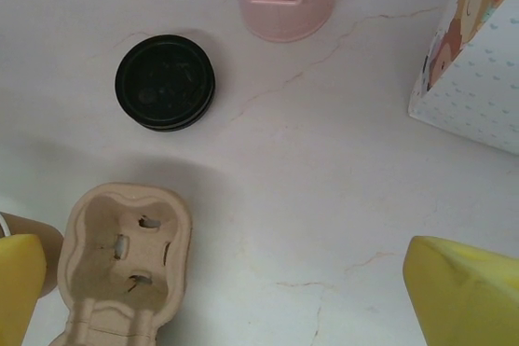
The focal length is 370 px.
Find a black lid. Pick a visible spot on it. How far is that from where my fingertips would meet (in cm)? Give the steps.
Where the fingertips would meet: at (224, 255), depth ≈ 9.4 cm
Black lid: at (166, 76), depth ≈ 35.9 cm
Ahead = object depth - fingertip depth = 35.9 - 9.4 = 26.5 cm
Right of the fingertips ≈ -5.3 cm
Down from the fingertips ≈ -8.0 cm
Total distance = sqrt(ahead^2 + right^2 + down^2) = sqrt(26.5^2 + (-5.3)^2 + (-8.0)^2) = 28.2 cm
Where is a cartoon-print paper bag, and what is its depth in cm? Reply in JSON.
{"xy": [466, 91], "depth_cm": 23.0}
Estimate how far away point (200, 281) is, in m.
0.307
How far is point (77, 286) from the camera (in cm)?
28.6
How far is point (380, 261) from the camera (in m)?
0.278
